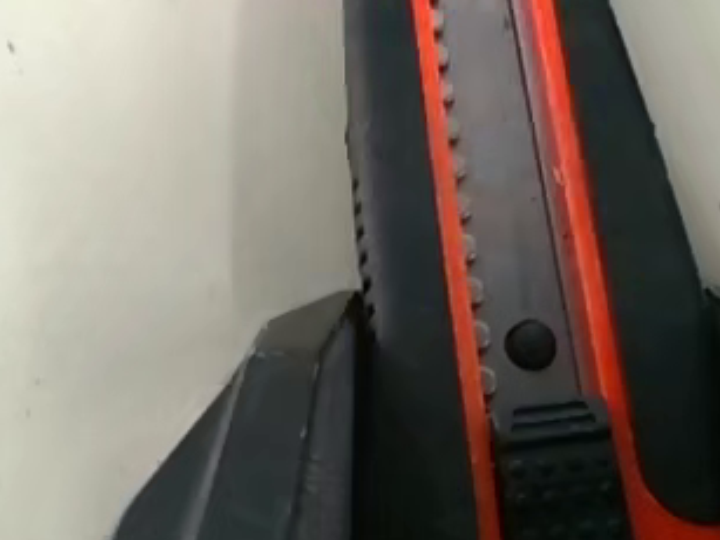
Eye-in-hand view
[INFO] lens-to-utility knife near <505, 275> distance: 9.1 centimetres
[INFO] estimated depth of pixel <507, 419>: 8.4 centimetres
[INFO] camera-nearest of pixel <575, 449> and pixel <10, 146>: pixel <575, 449>
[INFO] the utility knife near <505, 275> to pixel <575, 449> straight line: 1.9 centimetres
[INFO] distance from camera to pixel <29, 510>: 9.5 centimetres
